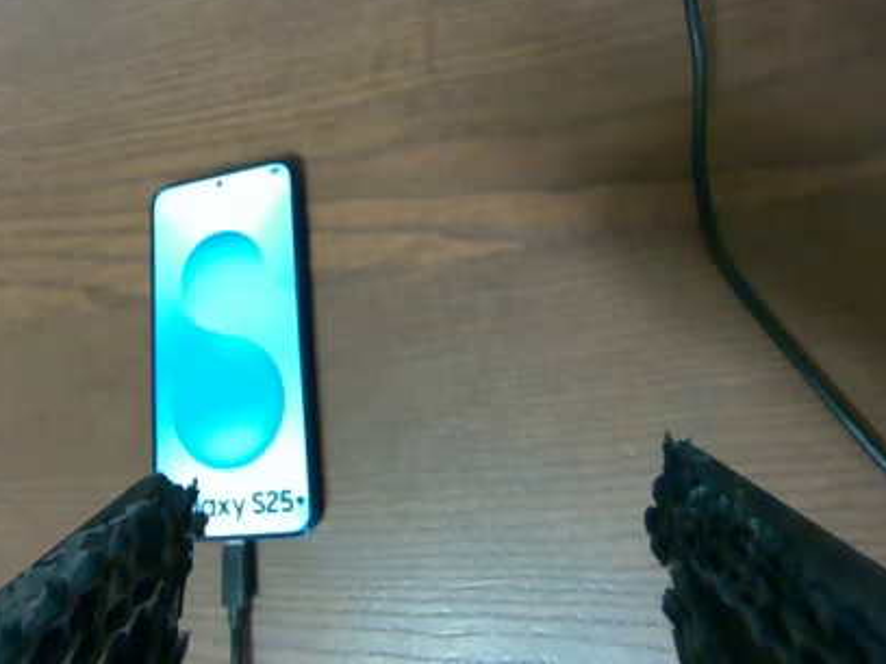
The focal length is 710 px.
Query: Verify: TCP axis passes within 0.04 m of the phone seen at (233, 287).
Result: no
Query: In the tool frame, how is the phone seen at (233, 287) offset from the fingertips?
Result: 0.073 m left, 0.063 m down, 0.204 m forward
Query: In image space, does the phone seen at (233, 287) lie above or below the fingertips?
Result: above
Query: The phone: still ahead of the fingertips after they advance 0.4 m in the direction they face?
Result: no
